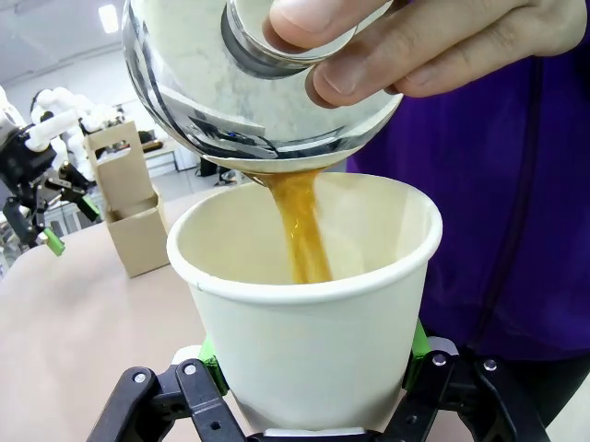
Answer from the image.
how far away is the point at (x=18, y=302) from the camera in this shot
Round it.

44 cm

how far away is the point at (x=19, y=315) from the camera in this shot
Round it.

40 cm

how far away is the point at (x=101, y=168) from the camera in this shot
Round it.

47 cm

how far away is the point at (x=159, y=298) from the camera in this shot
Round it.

41 cm

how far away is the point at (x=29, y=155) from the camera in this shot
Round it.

33 cm

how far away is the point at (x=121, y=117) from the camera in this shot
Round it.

193 cm

